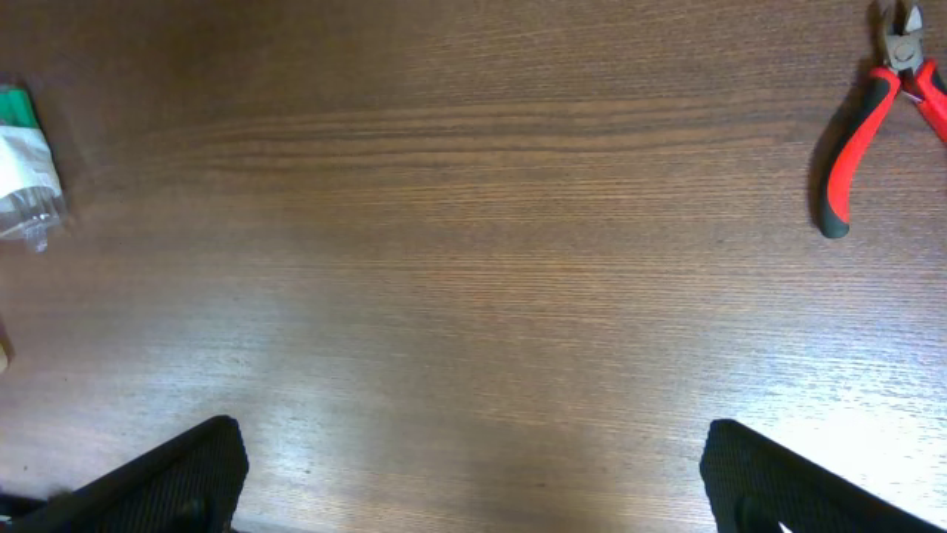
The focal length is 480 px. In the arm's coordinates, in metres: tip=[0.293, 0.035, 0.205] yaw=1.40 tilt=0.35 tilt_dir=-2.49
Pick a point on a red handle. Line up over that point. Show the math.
Red handle: pixel (885, 82)
Going straight down, the gripper lands at: (561, 256)
Offset right in the picture ≈ 0.153 m
Offset up in the picture ≈ 0.094 m
Picture right, in the arm's axes = (cos(yaw), sin(yaw)) = (cos(1.40), sin(1.40)) = (0.170, 0.985)
Picture up, in the arm's axes = (-sin(yaw), cos(yaw)) = (-0.985, 0.170)
Move = offset right · picture right + offset up · picture up = 0.153 · (0.170, 0.985) + 0.094 · (-0.985, 0.170) = (-0.067, 0.167) m
Goal = tip + move = (0.293, 0.035) + (-0.067, 0.167) = (0.226, 0.202) m
Length of the move = √((-0.067)² + 0.167²) = 0.180 m
Lined up already (within 0.02 m)? 0.180 ≥ 0.02, so no
